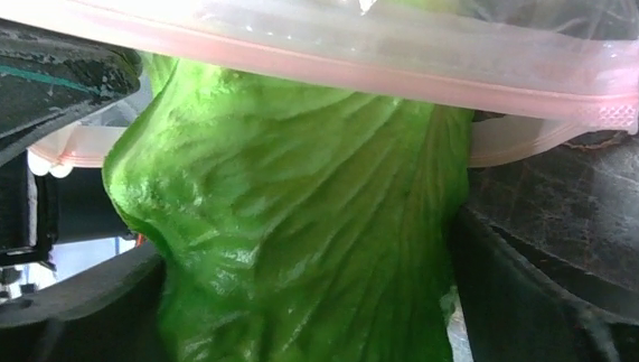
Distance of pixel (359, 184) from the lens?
9.4 centimeters.
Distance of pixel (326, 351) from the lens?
9.2 centimeters.
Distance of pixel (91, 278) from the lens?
8.8 centimeters.
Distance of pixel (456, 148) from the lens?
11.6 centimeters.
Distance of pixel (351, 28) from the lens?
8.1 centimeters.
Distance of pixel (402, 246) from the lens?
10.1 centimeters.
